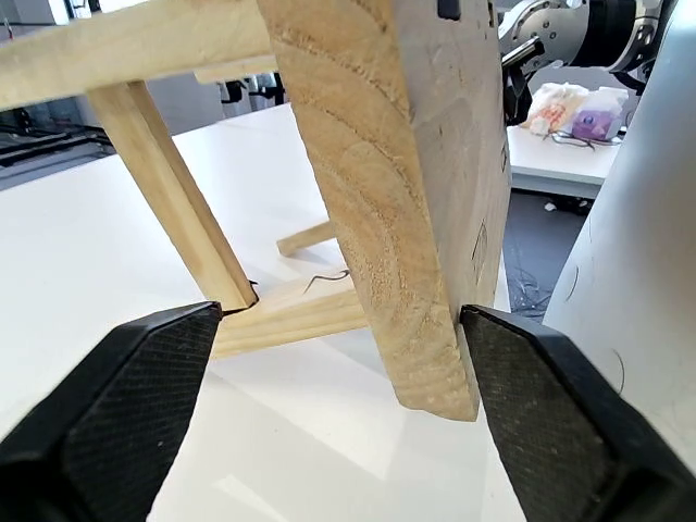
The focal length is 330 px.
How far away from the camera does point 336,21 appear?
0.07 metres

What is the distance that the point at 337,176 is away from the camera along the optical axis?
8.4 centimetres

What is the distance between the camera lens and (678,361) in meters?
0.14

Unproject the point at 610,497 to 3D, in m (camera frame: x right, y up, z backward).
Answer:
(0.050, -0.041, -0.062)

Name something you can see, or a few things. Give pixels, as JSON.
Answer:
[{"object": "crossbar", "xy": [298, 314]}]

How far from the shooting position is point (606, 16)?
0.29 m

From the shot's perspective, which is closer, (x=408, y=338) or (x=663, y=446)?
(x=663, y=446)

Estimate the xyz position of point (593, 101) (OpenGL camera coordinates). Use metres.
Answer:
(0.652, 0.486, -0.877)

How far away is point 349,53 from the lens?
70 mm

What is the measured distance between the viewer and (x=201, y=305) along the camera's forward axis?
0.09 m

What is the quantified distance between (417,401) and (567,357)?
0.07 metres

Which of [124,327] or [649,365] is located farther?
[649,365]

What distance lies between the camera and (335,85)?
7.3 centimetres

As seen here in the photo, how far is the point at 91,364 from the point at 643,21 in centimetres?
46.5

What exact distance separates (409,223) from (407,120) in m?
0.03

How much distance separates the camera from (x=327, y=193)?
0.09 meters

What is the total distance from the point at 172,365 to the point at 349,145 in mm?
66

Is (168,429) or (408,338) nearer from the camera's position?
(168,429)
